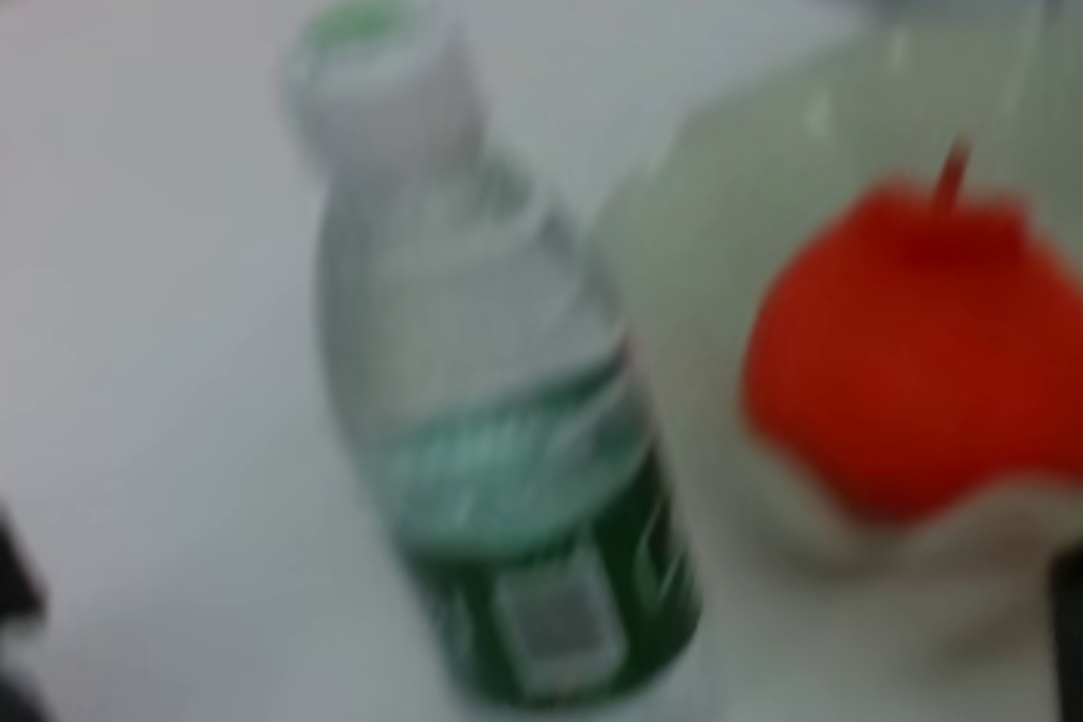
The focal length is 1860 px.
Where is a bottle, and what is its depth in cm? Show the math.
Pixel: (495, 418)
Opposite edges: (343, 437), (624, 352)
Size in pixels = √((624 - 343)² + (437 - 352)²) = 294 px
Actual size ≈ 5.5 cm
Depth = focal length · actual size / size in pixels = 1860 · 5.5 / 294 = 34.8 cm
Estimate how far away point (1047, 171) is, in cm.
52.8
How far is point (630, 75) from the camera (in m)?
0.65
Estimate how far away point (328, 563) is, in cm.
48.1
